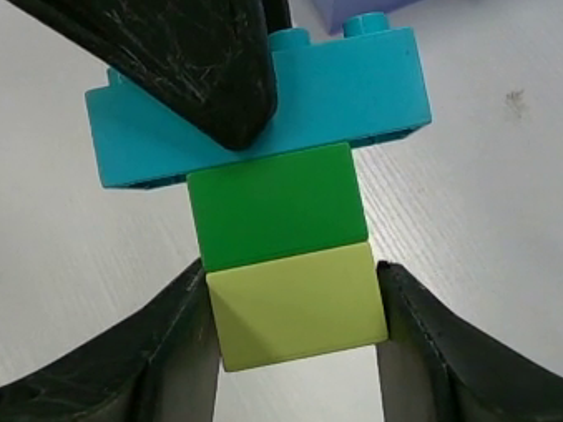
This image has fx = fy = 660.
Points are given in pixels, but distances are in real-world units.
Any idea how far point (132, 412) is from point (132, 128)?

6.0 cm

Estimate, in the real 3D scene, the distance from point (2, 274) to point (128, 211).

7.8 cm

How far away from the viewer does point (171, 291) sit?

12.4 cm

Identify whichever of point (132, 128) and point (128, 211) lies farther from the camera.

Point (128, 211)

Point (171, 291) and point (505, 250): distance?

29.4 cm

